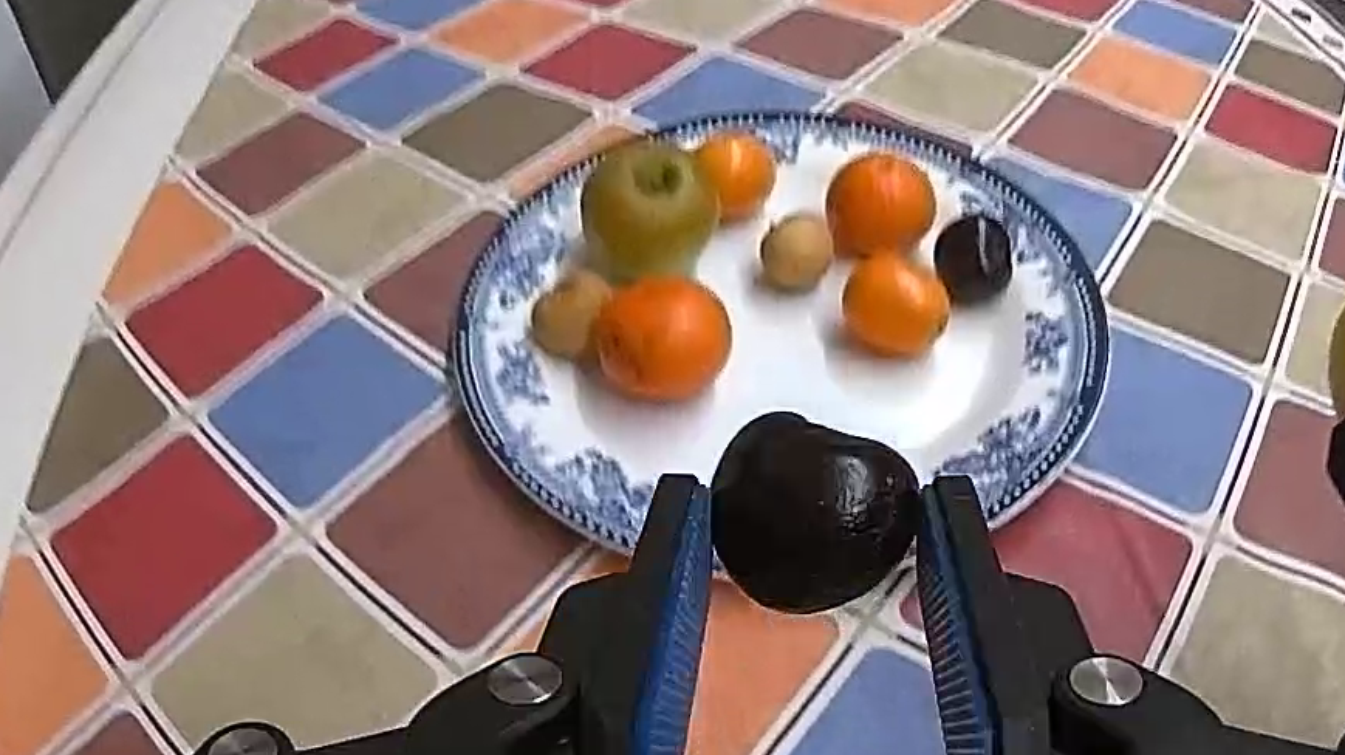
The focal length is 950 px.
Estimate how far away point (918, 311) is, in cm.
29.9
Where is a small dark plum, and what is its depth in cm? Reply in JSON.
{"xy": [817, 512], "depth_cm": 11.3}
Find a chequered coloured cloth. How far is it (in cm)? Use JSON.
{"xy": [454, 79], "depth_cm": 44.5}
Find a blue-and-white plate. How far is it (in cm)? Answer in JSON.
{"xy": [1011, 450], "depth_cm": 27.1}
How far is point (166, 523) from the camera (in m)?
0.243
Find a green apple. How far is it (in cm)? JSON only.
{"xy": [647, 211], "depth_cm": 30.6}
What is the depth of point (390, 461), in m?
0.271
